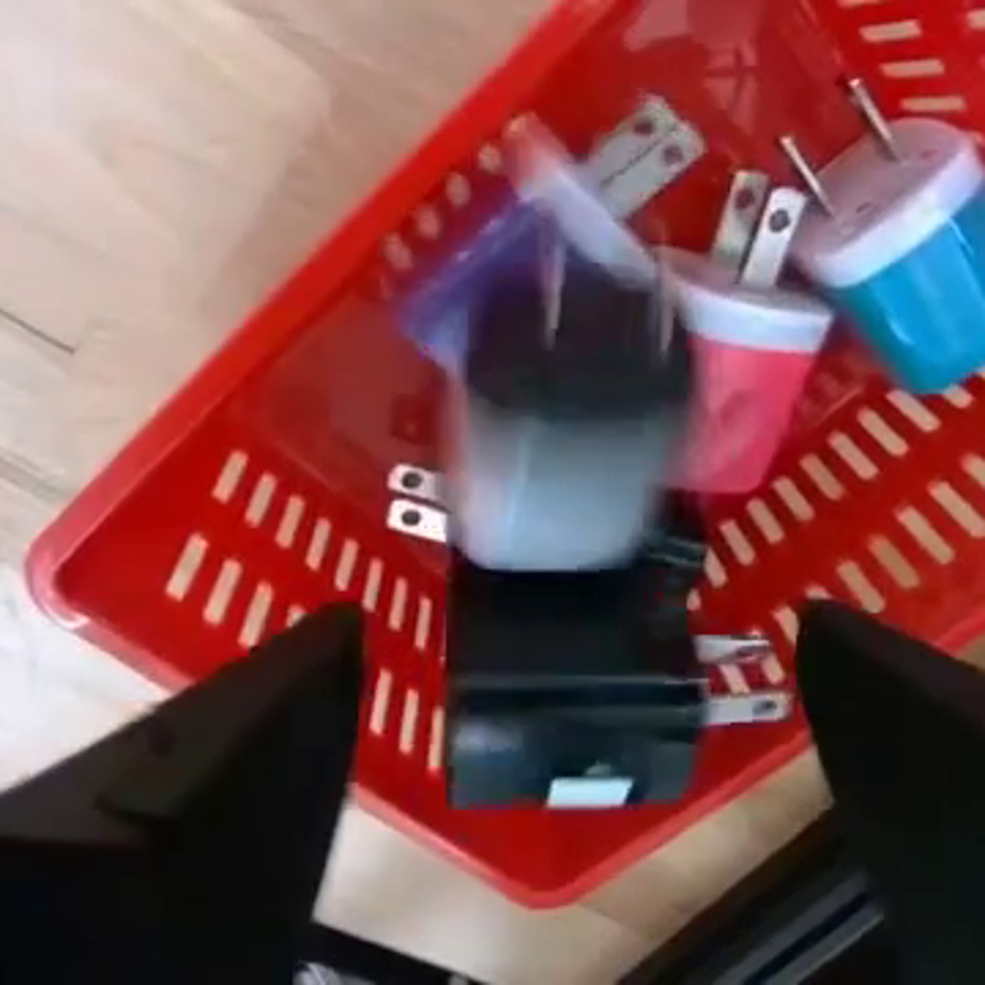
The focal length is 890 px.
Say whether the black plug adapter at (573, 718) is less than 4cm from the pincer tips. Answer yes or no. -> Yes.
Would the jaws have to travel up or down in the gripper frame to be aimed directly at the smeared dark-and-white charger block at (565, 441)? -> Shift up.
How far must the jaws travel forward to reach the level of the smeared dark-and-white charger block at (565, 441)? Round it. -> 1cm more.
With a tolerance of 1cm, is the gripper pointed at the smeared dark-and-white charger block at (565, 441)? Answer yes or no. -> No.
